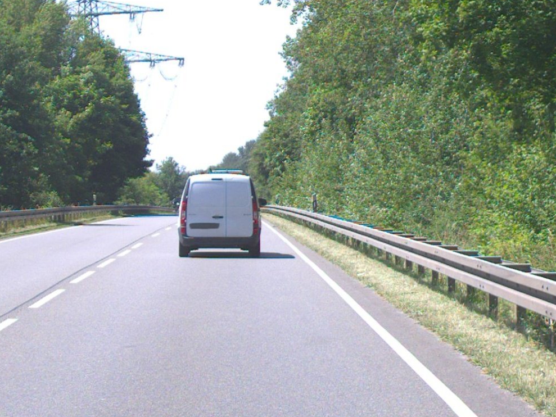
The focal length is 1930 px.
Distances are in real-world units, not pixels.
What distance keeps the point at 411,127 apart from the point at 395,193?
223 centimetres

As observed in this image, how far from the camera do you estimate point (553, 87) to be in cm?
4192

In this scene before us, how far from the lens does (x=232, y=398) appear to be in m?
13.7

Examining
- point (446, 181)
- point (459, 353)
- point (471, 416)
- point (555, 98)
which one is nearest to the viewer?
point (471, 416)

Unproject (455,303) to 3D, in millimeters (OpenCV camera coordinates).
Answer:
(2129, 1136, 23098)

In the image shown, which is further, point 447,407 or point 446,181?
point 446,181

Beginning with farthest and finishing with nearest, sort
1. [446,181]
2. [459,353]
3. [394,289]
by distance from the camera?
[446,181], [394,289], [459,353]

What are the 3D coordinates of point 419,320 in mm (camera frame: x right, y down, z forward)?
(1556, 1226, 21167)

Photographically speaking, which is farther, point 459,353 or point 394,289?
point 394,289

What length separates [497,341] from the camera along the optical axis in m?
17.6

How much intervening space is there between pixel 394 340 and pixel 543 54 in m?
19.5

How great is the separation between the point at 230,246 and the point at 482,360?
78.1 feet

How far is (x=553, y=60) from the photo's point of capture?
123ft

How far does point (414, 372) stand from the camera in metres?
15.5

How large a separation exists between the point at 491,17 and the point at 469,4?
926 mm

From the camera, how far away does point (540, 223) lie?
35132 mm

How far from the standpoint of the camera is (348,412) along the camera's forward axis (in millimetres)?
12959

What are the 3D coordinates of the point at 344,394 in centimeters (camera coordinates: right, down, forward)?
(48, 134, 1397)

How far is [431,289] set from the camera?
25.6 m

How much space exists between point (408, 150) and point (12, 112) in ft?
108

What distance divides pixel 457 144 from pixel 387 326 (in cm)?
3029

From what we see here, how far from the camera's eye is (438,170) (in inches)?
1947
